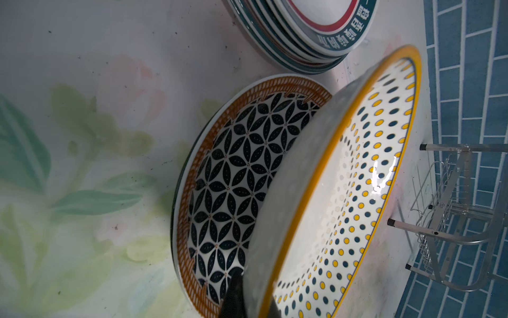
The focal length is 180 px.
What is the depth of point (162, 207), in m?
0.14
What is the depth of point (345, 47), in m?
0.16
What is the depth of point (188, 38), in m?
0.13
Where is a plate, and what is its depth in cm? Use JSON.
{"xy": [246, 139], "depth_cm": 14.5}
